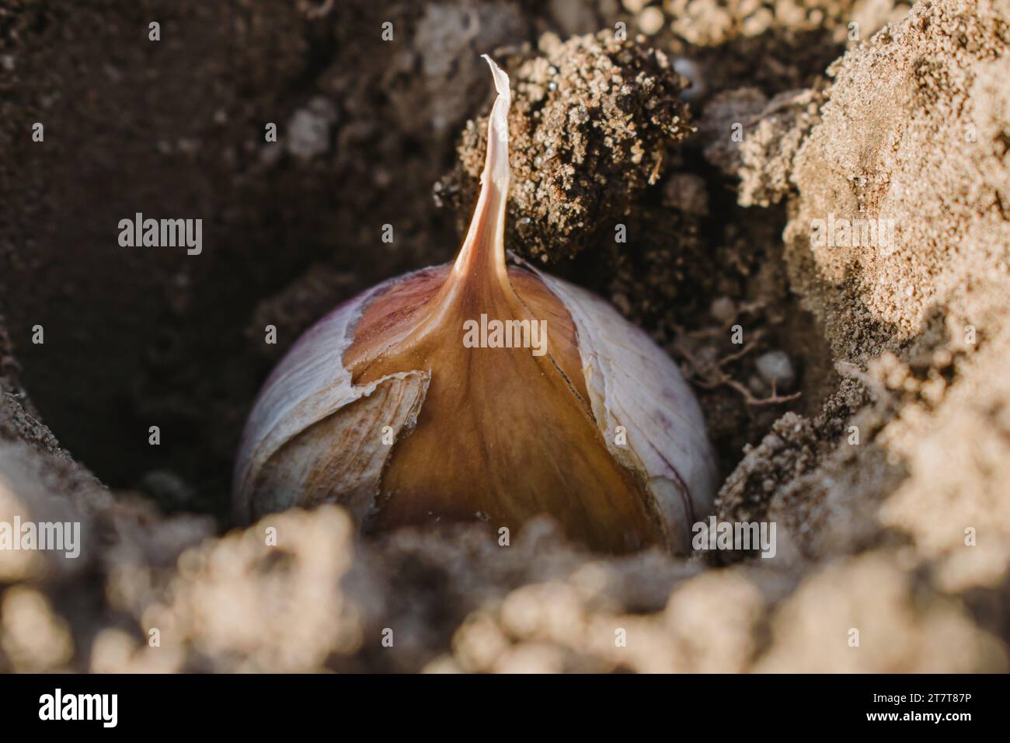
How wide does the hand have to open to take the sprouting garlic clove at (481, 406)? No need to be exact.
2 cm
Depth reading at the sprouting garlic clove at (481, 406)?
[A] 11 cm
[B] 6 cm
B
